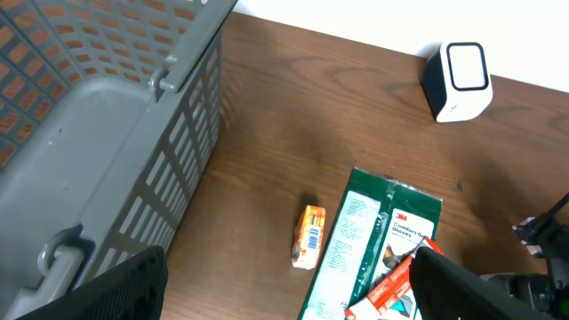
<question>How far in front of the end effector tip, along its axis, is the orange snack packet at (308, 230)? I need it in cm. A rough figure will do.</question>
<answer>Something like 22 cm.</answer>
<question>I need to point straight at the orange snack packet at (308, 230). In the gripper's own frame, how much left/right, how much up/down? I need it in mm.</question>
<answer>Go 30 mm to the right and 168 mm down.</answer>
